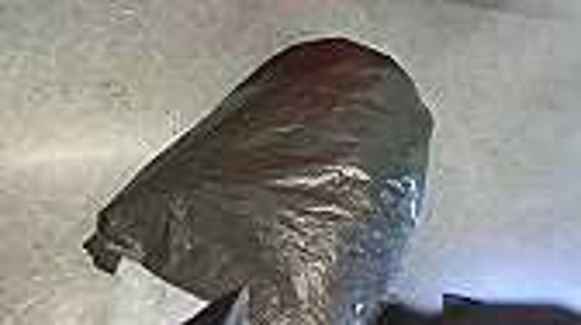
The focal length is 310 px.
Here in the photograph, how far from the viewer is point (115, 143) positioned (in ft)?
1.329

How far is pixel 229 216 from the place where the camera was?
207mm

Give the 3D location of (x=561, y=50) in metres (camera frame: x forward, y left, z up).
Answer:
(0.967, -0.836, 0.346)

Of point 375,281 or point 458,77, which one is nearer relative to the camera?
point 375,281

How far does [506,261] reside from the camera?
0.630 m

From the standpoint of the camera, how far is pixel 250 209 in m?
0.209

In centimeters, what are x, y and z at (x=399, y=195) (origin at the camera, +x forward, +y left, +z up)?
(25.1, -8.7, -2.6)

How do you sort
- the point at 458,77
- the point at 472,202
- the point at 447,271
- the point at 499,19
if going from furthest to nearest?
the point at 499,19 → the point at 458,77 → the point at 472,202 → the point at 447,271

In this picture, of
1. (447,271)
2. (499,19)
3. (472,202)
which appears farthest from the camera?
(499,19)

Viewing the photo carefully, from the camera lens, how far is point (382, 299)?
222 millimetres

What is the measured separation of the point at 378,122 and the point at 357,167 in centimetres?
5.7

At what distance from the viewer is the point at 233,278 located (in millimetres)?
188

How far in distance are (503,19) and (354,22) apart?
0.544m

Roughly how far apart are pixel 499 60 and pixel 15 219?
103.0 centimetres

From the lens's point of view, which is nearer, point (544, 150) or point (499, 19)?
point (544, 150)

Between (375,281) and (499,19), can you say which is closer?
(375,281)

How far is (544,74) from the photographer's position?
88.7 cm

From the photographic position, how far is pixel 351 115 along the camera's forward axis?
26.7cm

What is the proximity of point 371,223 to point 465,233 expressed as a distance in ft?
1.580

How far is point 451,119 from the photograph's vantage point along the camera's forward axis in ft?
2.244

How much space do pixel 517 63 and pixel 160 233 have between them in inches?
39.32

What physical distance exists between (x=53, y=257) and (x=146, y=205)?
0.221 metres

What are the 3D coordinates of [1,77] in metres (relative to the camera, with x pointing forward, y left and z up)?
(0.377, 0.347, 0.102)
